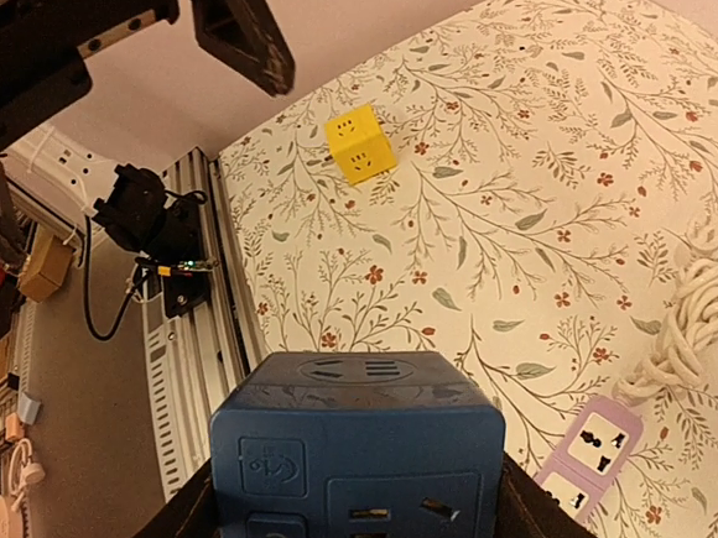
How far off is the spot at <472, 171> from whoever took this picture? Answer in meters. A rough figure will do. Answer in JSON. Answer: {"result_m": 0.42}
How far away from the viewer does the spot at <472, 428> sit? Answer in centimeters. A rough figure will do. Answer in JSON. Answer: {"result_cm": 8}
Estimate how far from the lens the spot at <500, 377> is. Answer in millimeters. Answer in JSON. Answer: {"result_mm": 320}
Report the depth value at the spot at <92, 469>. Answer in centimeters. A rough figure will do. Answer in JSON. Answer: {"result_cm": 43}
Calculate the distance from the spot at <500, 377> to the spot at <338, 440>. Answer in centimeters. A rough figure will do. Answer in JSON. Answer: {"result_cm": 28}
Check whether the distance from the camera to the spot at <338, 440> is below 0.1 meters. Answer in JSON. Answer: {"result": true}
